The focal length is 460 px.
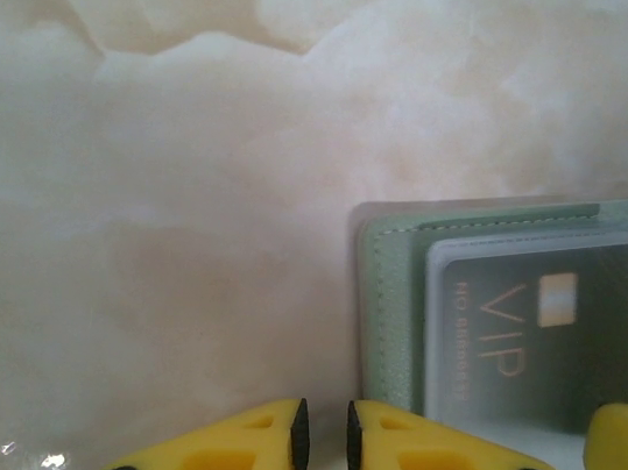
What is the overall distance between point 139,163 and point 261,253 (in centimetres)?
2.7

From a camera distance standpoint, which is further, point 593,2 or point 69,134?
point 593,2

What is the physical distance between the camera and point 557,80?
0.330ft

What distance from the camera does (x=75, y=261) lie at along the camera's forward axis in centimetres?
7.9

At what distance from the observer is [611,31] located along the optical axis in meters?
0.103

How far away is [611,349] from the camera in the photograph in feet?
0.321

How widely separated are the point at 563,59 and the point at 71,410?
122mm

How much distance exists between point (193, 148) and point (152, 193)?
11 millimetres

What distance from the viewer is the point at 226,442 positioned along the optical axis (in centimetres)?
7.0

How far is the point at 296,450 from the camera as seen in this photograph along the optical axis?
7.9cm

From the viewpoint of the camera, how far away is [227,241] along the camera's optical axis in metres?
0.086

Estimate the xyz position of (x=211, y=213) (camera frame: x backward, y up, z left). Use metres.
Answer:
(-0.084, 0.004, 0.019)

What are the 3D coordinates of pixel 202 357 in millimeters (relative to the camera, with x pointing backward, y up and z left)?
(-86, -23, 21)

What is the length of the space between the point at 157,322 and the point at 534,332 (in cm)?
7.6

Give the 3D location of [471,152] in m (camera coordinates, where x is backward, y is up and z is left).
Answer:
(-0.097, 0.017, -0.033)

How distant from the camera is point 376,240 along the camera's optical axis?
9.2cm

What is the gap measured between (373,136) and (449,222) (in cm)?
2.4

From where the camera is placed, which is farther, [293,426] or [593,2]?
[593,2]

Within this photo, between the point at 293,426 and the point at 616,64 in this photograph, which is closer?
the point at 293,426

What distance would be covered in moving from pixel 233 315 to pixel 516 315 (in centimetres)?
5.8

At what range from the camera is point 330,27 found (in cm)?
8.7
